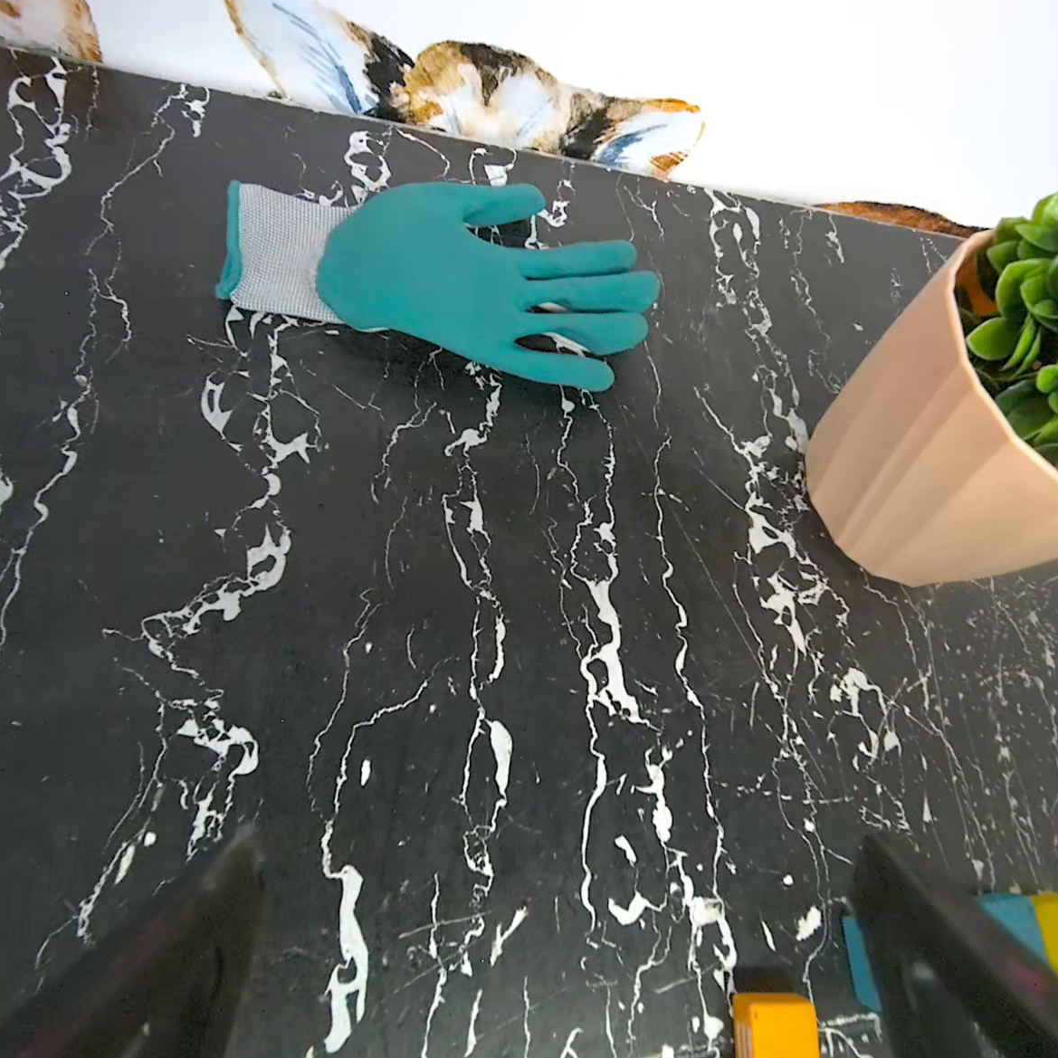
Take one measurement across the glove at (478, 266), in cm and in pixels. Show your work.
Physical size ≈ 16.4 cm
Edges: (337, 225), (642, 315)
Size in the image = √((642 - 337)² + (315 - 225)²) = 318 px
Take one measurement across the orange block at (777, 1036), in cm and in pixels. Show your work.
Physical size ≈ 3.2 cm
Edges: (735, 1036), (817, 1036)
Size in the image = 817 - 735 = 82 px
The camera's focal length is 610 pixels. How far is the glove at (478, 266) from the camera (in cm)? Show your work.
Depth = focal length × physical size / size in the image = 610 × 16.4 / 318 = 31.5 cm
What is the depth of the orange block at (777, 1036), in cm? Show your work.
Depth = focal length × physical size / size in the image = 610 × 3.2 / 82 = 23.8 cm
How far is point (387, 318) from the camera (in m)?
0.296
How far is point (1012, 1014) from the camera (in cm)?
6.3
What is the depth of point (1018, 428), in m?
0.240
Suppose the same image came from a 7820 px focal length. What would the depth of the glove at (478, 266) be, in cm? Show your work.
Depth = focal length × physical size / size in the image = 7820 × 16.4 / 318 = 403.3 cm
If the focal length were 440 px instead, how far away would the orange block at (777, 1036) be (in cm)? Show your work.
Depth = focal length × physical size / size in the image = 440 × 3.2 / 82 = 17.2 cm
